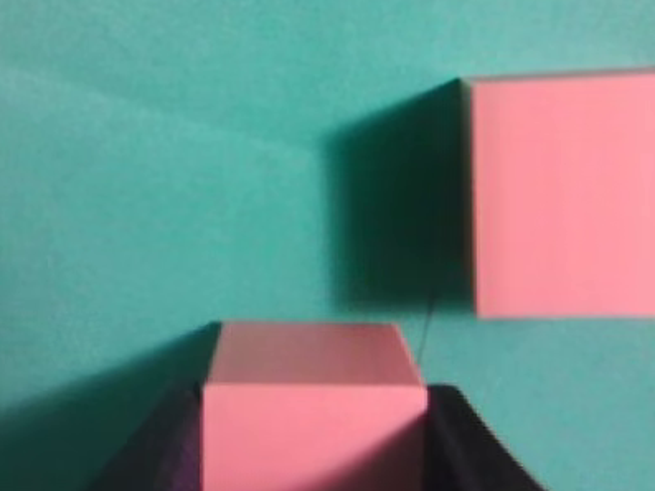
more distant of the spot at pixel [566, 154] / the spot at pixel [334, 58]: The spot at pixel [334, 58].
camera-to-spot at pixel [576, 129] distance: 10 cm.
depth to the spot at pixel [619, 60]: 13 cm.
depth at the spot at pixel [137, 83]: 14 cm.
